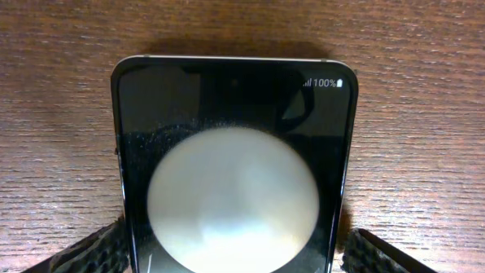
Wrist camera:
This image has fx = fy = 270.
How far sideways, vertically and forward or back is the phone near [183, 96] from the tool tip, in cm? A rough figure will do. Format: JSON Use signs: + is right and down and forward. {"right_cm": -2, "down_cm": -5, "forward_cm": 0}
